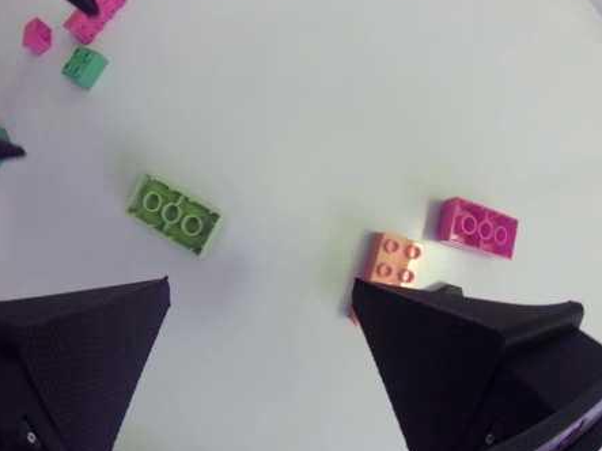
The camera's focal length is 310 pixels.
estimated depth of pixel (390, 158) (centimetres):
21.4
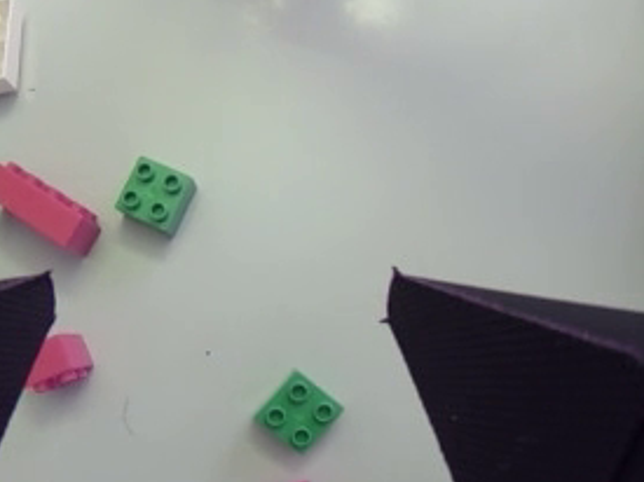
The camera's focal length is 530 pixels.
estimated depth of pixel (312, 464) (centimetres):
26.3
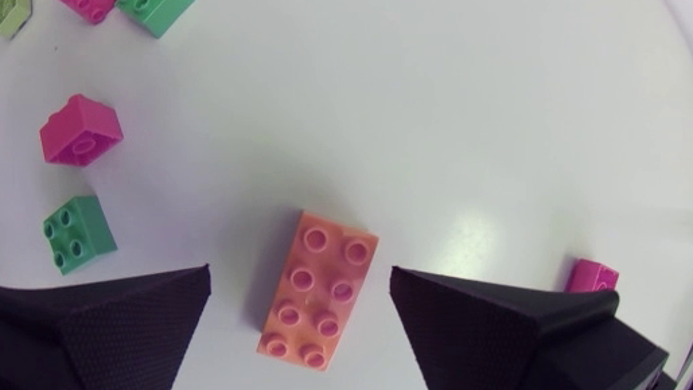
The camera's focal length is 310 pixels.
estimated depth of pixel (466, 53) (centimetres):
14.1
